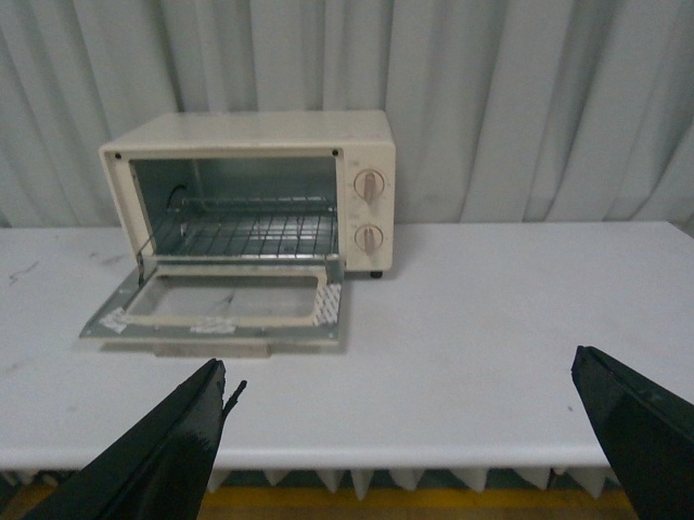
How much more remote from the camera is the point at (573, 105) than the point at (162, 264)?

About 9.9 cm

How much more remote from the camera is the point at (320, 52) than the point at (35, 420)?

About 21.9 cm

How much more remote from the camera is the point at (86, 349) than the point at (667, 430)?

About 42.8 cm

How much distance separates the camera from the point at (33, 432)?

About 39.9 cm

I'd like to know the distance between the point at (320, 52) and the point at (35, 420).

About 57.4 cm

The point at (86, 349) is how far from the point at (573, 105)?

About 77.6 cm

